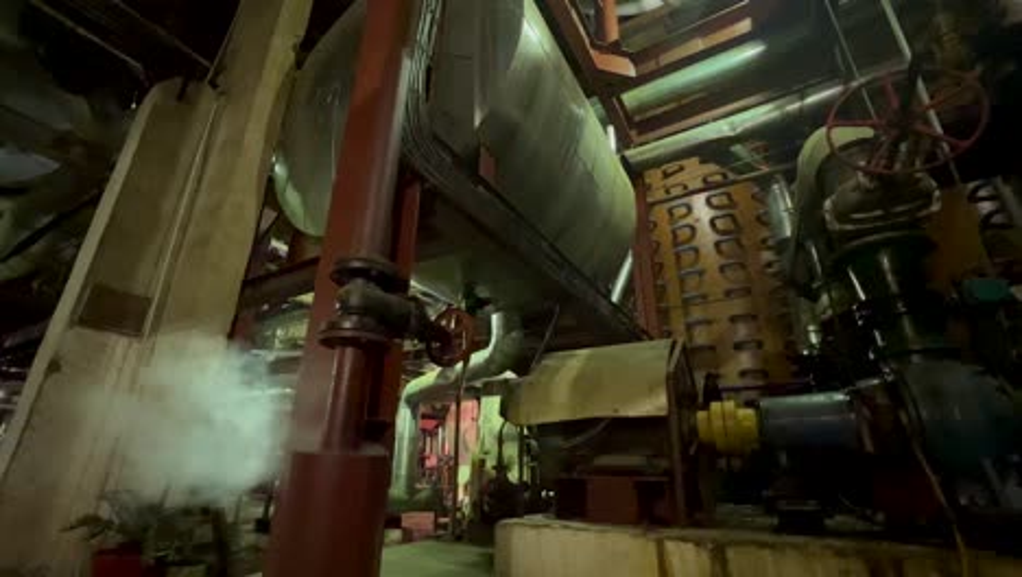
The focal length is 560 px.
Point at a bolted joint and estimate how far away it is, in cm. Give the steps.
Pixel: (367, 315)
Endpoints: (322, 331), (416, 307)
Span in pixels = √((416 − 322)² + (331 − 307)²) = 97 px
True span ≈ 30.0 cm
Distance from the camera = focal length × true span ÷ span in pixels = 560 × 30.0 ÷ 97 = 173.2 cm
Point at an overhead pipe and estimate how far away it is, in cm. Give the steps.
Pixel: (743, 123)
Endpoints: (630, 165), (900, 66)
Span in pixels = √((900 − 630)² + (165 − 66)²) = 288 px
True span ≈ 219.5 cm
Distance from the camera = focal length × true span ÷ span in pixels = 560 × 219.5 ÷ 288 = 426.8 cm
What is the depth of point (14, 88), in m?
3.16
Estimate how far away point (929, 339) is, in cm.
245.9
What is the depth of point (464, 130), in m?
2.42
